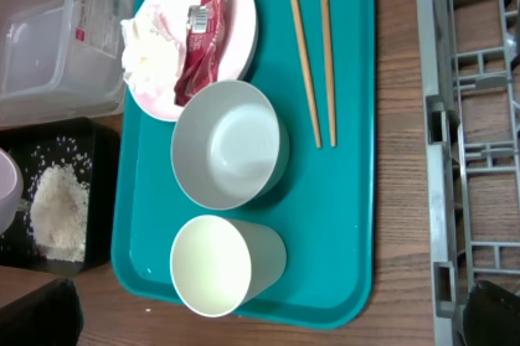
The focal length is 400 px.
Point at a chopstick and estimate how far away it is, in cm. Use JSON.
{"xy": [308, 81], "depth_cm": 38.3}
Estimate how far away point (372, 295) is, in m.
0.332
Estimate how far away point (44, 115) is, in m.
0.572
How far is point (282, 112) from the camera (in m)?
0.397
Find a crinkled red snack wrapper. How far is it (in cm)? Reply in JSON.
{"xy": [206, 16], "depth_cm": 45.0}
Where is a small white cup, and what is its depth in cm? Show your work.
Location: (228, 252)
Edges: (217, 317), (235, 219)
Size in pixels = √((235 - 217)² + (317 - 219)²) = 100 px
True size ≈ 7.4 cm
Depth = focal length × true size / size in pixels = 400 × 7.4 / 100 = 29.6 cm
